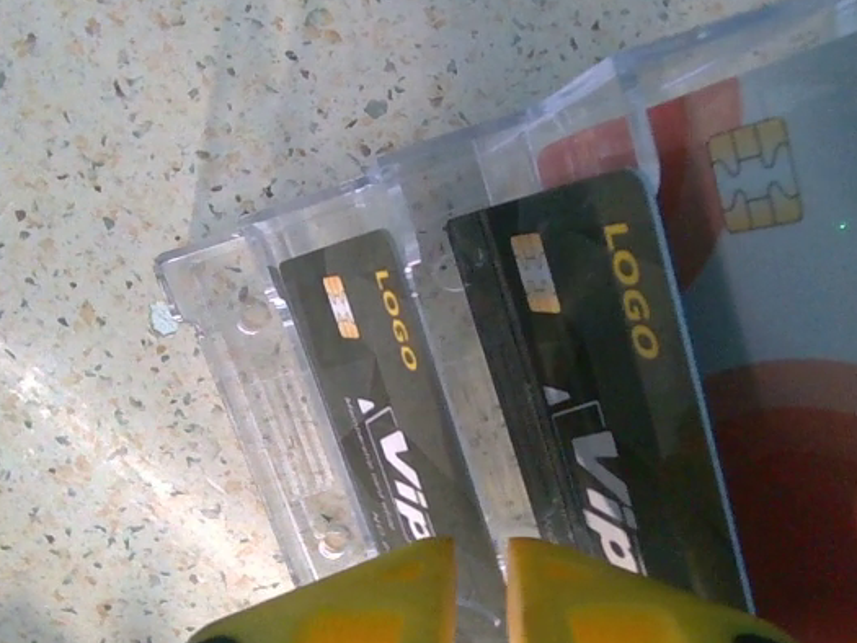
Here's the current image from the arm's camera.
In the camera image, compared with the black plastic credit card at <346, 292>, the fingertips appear lower.
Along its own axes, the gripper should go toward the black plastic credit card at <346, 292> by 2.4 cm to the left and 2.8 cm up.
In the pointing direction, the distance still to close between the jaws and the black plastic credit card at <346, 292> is 3.8 cm.
